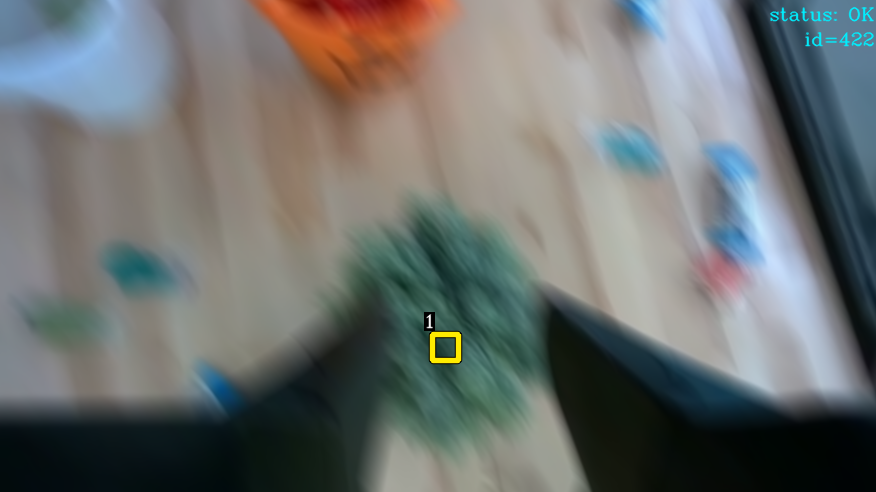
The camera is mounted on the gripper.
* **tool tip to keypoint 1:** 133 mm
